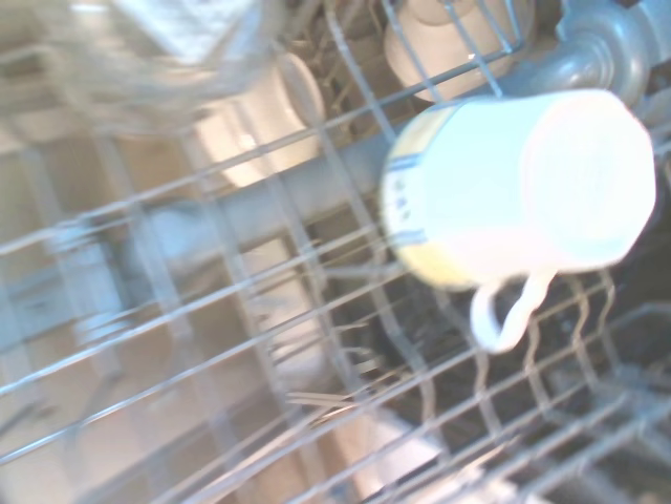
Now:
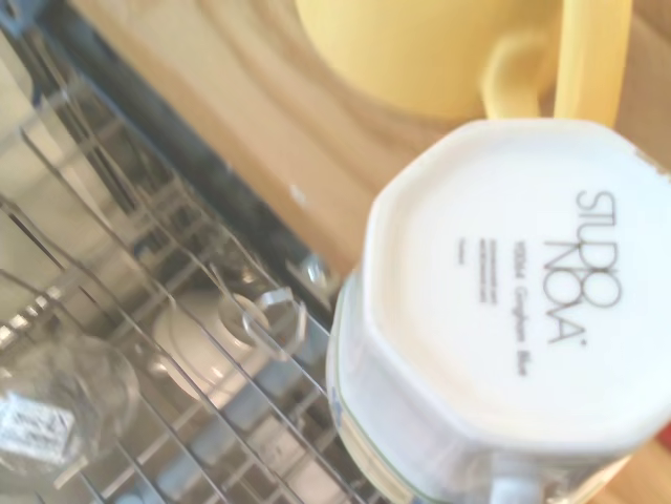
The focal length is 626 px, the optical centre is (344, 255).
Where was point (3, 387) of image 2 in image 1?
out of view
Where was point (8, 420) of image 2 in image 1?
out of view
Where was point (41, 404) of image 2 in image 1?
out of view
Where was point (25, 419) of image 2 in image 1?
out of view
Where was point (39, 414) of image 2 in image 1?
out of view
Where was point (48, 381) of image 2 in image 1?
out of view
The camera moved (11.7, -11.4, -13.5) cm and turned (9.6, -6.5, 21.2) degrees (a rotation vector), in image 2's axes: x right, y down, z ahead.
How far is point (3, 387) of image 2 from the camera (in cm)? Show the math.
Same point in image 1: out of view, so can't triangulate
Estimated depth ~ 33.1 cm
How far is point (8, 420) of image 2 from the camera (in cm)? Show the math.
Same point in image 1: out of view, so can't triangulate
Estimated depth ~ 32.9 cm
